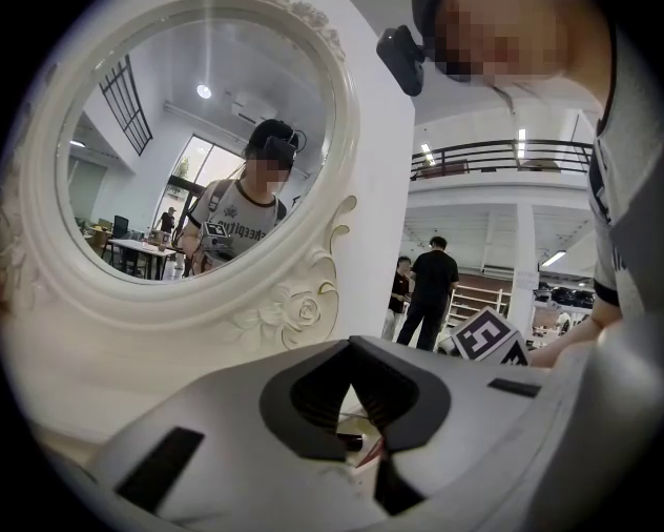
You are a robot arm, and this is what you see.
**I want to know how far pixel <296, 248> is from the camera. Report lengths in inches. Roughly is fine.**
Around 9 in.

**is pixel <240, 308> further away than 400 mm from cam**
Nope.

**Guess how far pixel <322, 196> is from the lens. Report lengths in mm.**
Around 238 mm.

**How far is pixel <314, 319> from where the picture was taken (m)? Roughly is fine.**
Around 0.25 m.

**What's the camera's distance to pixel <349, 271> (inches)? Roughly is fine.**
Around 15 in.

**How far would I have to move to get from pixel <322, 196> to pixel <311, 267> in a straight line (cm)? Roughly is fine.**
Around 12 cm.

